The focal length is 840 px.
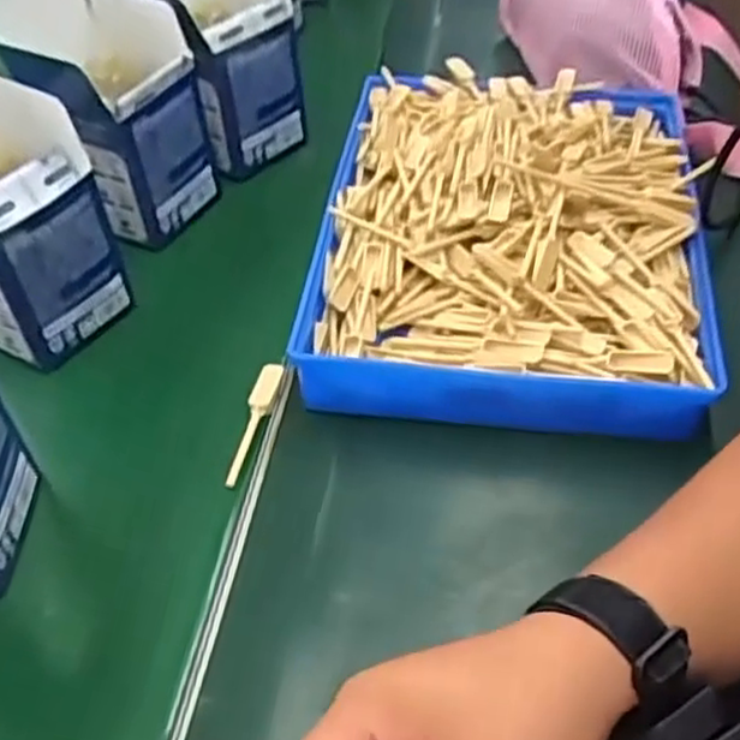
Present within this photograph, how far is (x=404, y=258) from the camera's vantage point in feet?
1.746

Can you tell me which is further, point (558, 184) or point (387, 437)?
point (558, 184)

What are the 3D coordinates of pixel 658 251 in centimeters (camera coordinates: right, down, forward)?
(17.6, -6.9, 51.7)

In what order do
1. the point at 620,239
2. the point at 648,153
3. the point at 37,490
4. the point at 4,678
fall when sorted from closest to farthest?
the point at 4,678
the point at 37,490
the point at 620,239
the point at 648,153

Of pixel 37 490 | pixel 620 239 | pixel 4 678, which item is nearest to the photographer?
pixel 4 678

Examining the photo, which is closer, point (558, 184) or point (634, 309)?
point (634, 309)

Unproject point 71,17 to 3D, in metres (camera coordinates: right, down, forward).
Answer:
(-0.184, -0.213, 0.590)

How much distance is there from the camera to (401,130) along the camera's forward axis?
2.039ft

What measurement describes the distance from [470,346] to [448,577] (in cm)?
14.6

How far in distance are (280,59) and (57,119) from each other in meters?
0.208

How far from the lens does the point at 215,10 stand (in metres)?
0.624

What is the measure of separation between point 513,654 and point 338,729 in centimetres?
6.6

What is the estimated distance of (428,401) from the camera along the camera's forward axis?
0.462 m

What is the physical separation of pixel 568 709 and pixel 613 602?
4.5 centimetres

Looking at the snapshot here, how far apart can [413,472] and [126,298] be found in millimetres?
222

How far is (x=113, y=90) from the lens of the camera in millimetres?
591

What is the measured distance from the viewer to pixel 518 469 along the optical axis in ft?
1.493

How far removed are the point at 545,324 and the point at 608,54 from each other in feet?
0.997

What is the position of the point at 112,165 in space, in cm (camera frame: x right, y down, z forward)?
(-16.0, -12.3, 57.5)

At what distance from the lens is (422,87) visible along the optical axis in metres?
0.661

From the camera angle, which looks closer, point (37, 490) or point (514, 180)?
point (37, 490)

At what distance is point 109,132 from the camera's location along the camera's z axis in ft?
1.838

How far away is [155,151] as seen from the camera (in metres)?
0.583
